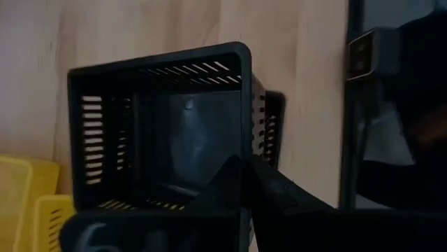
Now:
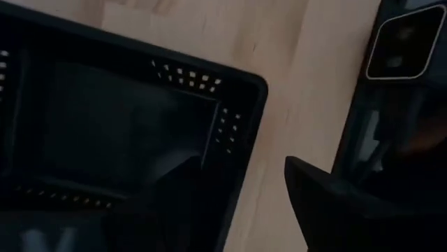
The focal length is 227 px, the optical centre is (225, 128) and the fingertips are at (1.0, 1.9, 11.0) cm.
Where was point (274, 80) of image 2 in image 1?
[286, 91]
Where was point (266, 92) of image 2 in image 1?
[285, 101]
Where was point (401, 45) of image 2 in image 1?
[361, 55]
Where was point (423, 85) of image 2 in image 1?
[377, 77]
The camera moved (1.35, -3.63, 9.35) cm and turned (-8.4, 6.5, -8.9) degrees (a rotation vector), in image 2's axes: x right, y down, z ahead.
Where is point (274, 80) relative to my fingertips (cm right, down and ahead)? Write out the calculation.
In image 1: (286, 91)
Lens distortion: small, but the shift is too small to rely on once the turn is undone
Depth by eye ≈ 17.5 cm
Right of the camera = (x − centre x) × depth / focal length = (274 − 225) × 17.5 / 227 = 3.8 cm
Down from the camera = (y − centre y) × depth / focal length = (80 − 128) × 17.5 / 227 = -3.7 cm
From the fingertips = (right, down, depth) − fingertips = (3.8, -3.7, 17.5) − (1.0, 1.9, 11.0) = (2.8, -5.6, 6.5) cm
Would the fingertips close on that exact spot? no
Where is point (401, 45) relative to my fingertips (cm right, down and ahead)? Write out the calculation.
In image 1: (361, 55)
Lens distortion: small
With the camera's turn undone = (361, 55) rotated by (8.4, -6.5, 8.9) degrees = (346, 43)
Parallax in x = 346 − 401 = -55 px
Pixels from centre = 346 − 225 = 121 px
Depth = (focal length × move right − pixels from centre × move ahead) / parallax = (227 × 1.35 − 121 × 9.35) / (-55) = (306.45 − 1131.35) / (-55) = -824.9 / (-55) = 15.0 cm
Right of the camera ≈ 11.8 cm
Down from the camera ≈ -5.5 cm
From the fingertips = (right, down, depth) − fingertips = (11.8, -5.5, 15.0) − (1.0, 1.9, 11.0) = (10.8, -7.4, 4.0) cm
Would the fingertips close on that exact spot? no
